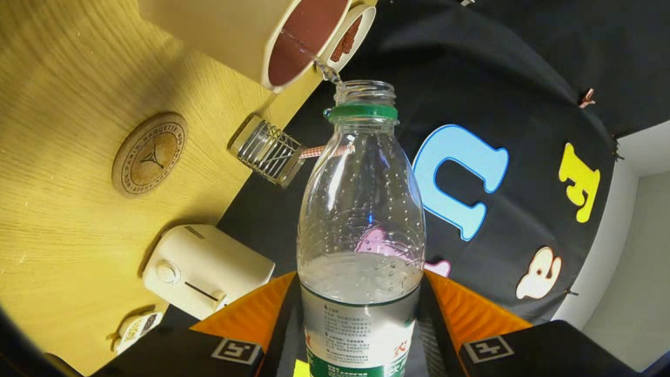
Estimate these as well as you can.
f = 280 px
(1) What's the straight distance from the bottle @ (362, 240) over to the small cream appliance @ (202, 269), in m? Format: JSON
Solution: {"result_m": 0.291}
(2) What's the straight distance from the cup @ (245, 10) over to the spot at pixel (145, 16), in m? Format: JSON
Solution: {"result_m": 0.084}
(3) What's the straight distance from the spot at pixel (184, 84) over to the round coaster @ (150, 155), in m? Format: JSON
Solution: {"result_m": 0.080}
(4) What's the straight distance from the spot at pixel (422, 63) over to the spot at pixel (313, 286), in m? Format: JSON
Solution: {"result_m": 0.885}
